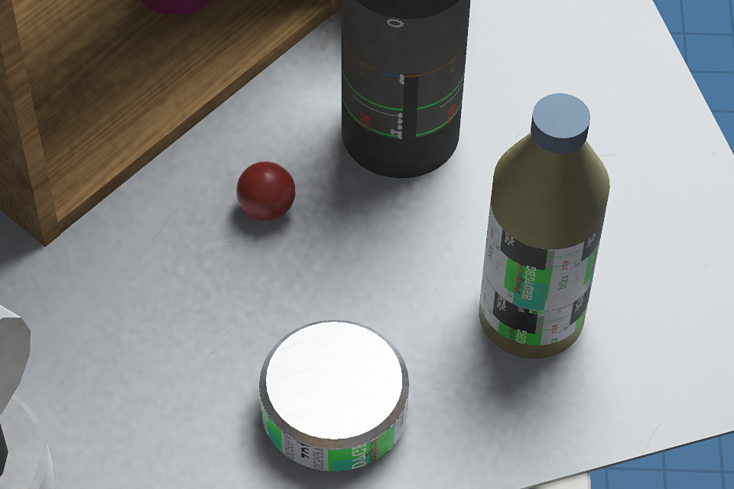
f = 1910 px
> distance the surface at <195, 389> and the bottle at <544, 233>
Use m. Roughly is fine. Answer in a sentence.
I get 0.23 m.
> Find the depth of the surface at <195, 389>. Use m. Roughly is fine. Tell me briefly.
Roughly 1.12 m from the viewpoint.
> need distance the can at <334, 395> to the ball at <265, 190>
Use m. Roughly is fine. Tell me briefly.
About 0.15 m apart.
> Can you see whether the bottle at <544, 233> or the surface at <485, 205> is farther from the camera? Answer in a sentence.
It would be the surface at <485, 205>.
